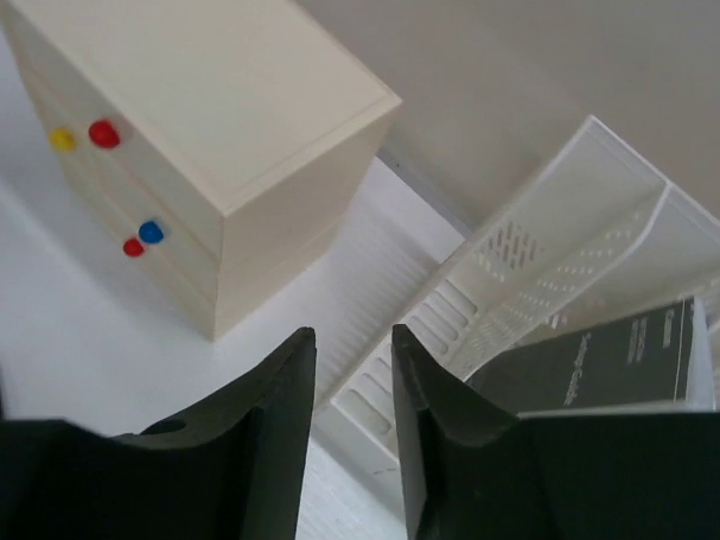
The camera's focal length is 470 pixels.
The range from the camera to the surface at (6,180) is 47.9 cm.
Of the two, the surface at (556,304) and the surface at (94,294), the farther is the surface at (94,294).
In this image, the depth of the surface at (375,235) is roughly 58.5 cm.
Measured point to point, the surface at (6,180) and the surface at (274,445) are 53.8 cm apart.
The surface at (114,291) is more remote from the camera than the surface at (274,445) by 38.1 cm.
